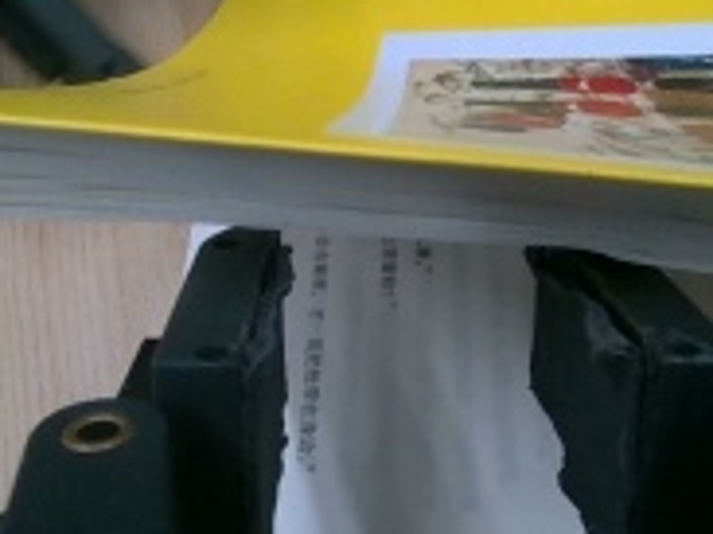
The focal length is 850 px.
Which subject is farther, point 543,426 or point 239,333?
point 543,426

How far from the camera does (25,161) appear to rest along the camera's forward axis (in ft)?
0.306

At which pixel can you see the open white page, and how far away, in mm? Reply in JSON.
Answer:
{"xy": [434, 419], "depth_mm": 150}

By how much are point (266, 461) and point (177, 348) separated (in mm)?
15

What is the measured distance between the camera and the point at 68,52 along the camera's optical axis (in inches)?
6.65

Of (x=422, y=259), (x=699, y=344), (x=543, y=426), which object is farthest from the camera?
(x=422, y=259)

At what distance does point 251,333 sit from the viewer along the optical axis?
0.079 metres

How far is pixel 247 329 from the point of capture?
0.258 ft

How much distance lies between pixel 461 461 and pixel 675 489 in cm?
7.3

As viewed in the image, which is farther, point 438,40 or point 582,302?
point 438,40

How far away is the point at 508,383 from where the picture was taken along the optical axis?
152mm

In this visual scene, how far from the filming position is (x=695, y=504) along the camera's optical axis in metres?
0.075

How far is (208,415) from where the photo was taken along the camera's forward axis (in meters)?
0.073

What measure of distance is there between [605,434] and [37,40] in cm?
13.9

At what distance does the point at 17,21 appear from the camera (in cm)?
16.8

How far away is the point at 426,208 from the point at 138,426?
0.040 m

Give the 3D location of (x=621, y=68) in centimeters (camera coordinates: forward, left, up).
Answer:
(14.6, -4.6, 3.4)

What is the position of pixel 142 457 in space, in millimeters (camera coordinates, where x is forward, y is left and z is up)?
(64, 16, -14)
